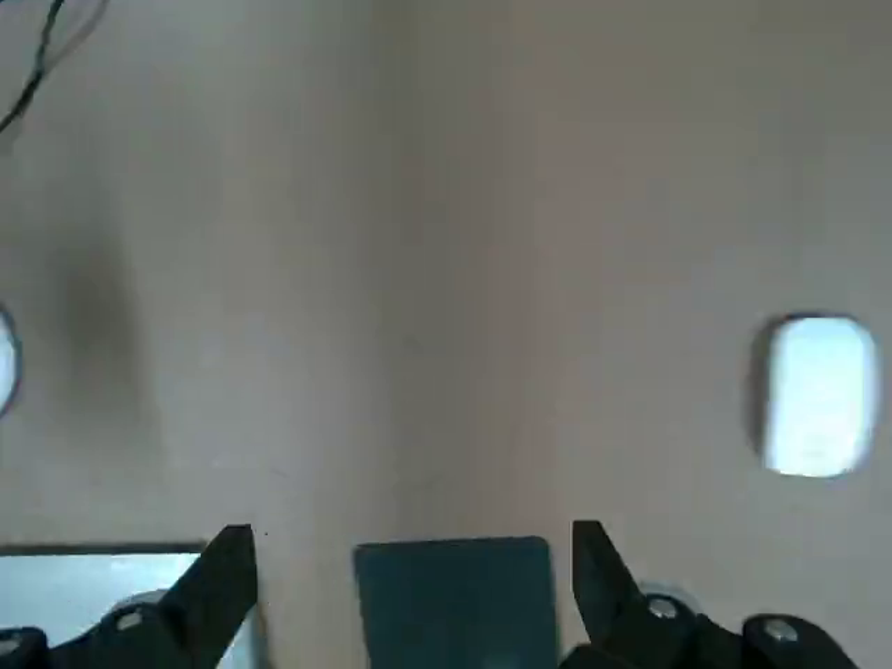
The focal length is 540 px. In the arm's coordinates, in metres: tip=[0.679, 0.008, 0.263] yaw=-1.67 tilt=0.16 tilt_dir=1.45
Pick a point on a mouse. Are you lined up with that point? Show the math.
Mouse: at (816, 395)
Spot straight below the gripper: (493, 371)
Error right in the image ~ 0.220 m
Error up in the image ~ -0.010 m
Image right, in the arm's axes = (cos(yaw), sin(yaw)) = (cos(-1.67), sin(-1.67)) = (-0.099, -0.995)
Image up, in the arm's axes = (-sin(yaw), cos(yaw)) = (0.995, -0.099)
Move = error right * image right + error up * image up = 0.220 * (-0.099, -0.995) + (-0.010) * (0.995, -0.099) = (-0.032, -0.218) m
New position = tip + move = (0.679, 0.008) + (-0.032, -0.218) = (0.647, -0.210) m
Distance to move = sqrt((-0.032)**2 + (-0.218)**2) = 0.220 m
Lined up (within 0.02 m)? 0.220 >= 0.02, so no
